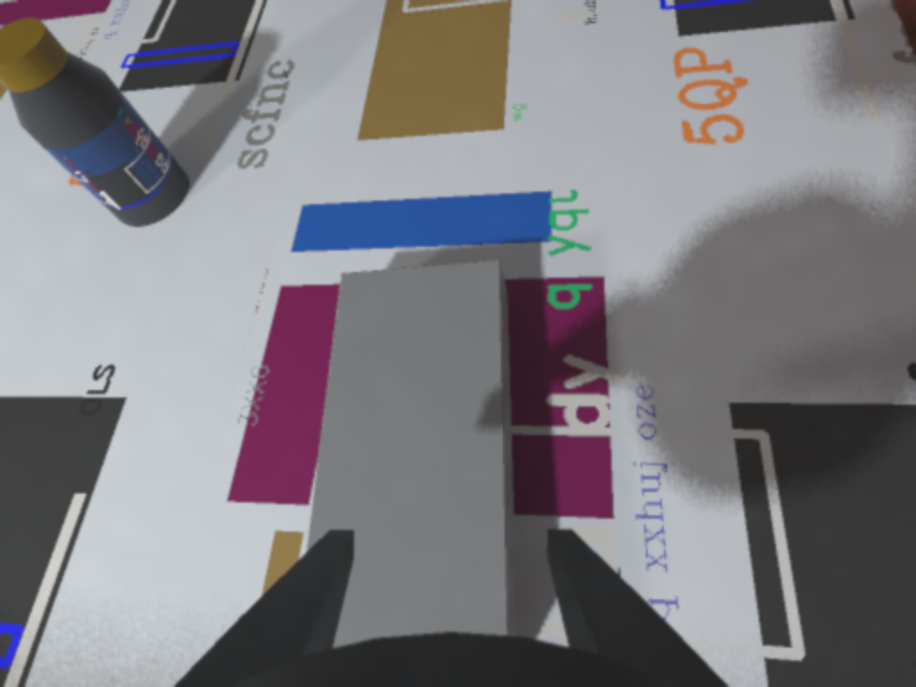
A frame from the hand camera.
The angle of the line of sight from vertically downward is 29 deg.
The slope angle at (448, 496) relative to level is 0 deg.
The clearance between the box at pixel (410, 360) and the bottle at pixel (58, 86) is 133 millimeters.
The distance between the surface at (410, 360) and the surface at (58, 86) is 198 millimeters.
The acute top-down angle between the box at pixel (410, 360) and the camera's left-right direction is 89 deg.
